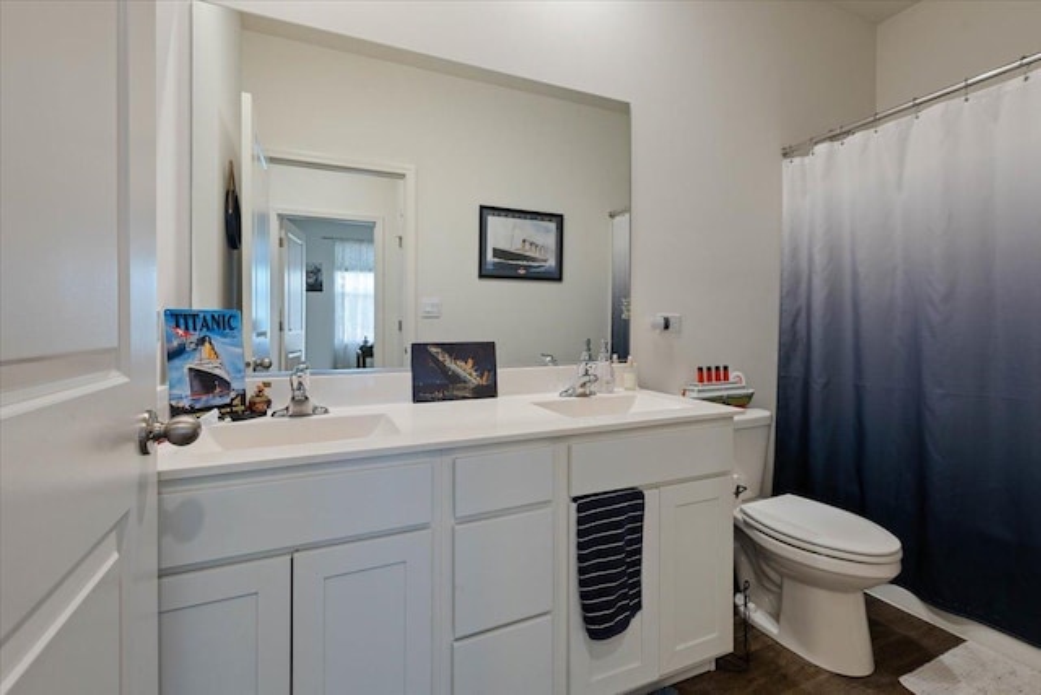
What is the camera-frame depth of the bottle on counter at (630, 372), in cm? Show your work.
Opposite edges: (629, 355), (630, 390)
Physical size parallel to the image plane ≈ 14.0 cm
Size in the image = √((630 - 629)² + (390 - 355)²) = 35 px
Focal length ≈ 470 px
Distance from the camera = focal length × physical size / size in the image = 470 × 14.0 / 35 = 188.0 cm
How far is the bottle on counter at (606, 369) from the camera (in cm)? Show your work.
Opposite edges: (602, 339), (607, 393)
Physical size parallel to the image plane ≈ 21.3 cm
Size in the image = √((607 - 602)² + (393 - 339)²) = 54 px
Distance from the camera = focal length × physical size / size in the image = 470 × 21.3 / 54 = 185.4 cm
